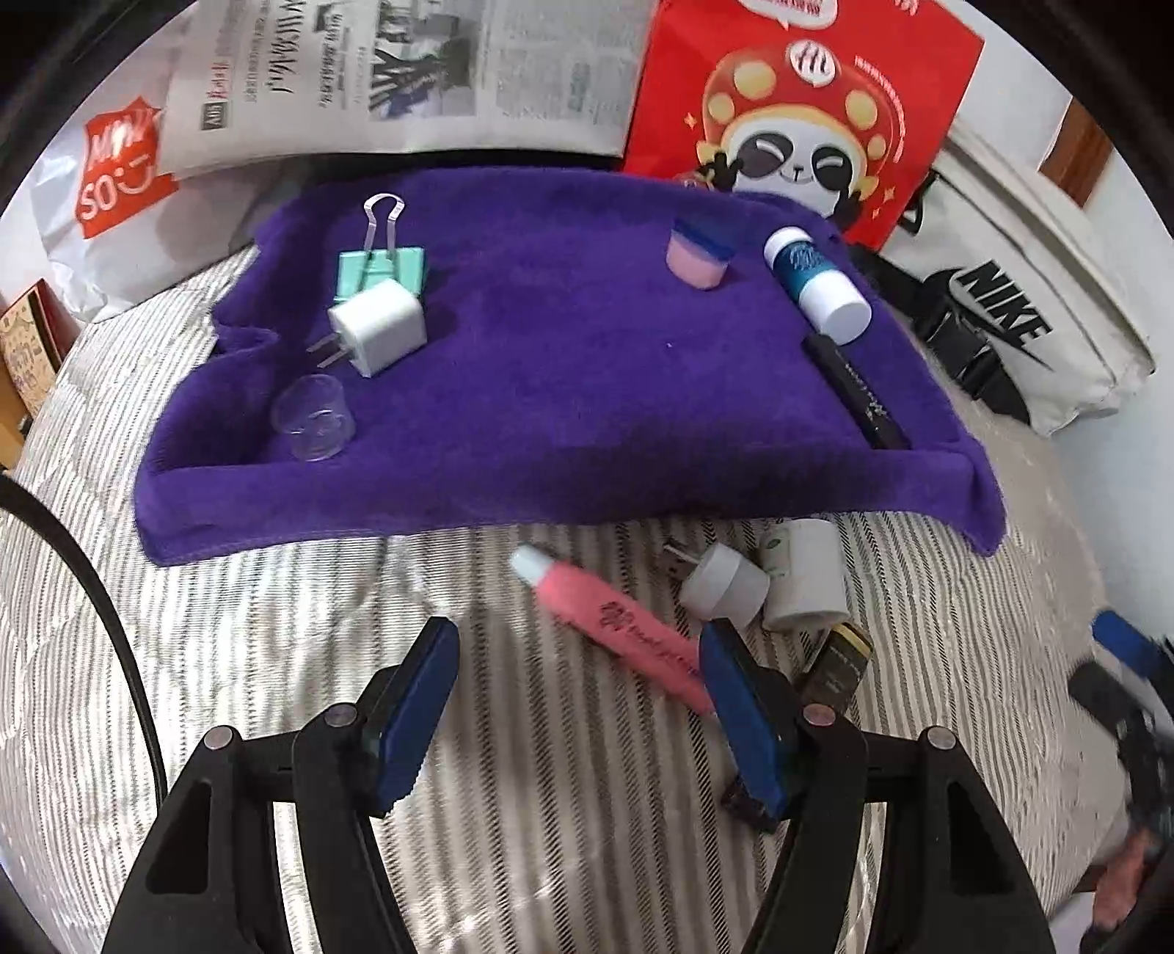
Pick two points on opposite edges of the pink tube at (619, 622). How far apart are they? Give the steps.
True size ≈ 1.6 cm
Edges: (603, 646), (634, 601)
Apparent size = √((634 − 603)² + (646 − 601)²) = 55 px
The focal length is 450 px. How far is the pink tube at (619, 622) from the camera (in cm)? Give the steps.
Depth = focal length × true size ÷ apparent size = 450 × 1.6 ÷ 55 = 13.1 cm
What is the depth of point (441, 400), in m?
0.159
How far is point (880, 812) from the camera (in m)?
0.112
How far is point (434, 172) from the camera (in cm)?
19.4
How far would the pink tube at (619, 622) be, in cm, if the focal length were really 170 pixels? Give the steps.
Depth = focal length × true size ÷ apparent size = 170 × 1.6 ÷ 55 = 4.9 cm
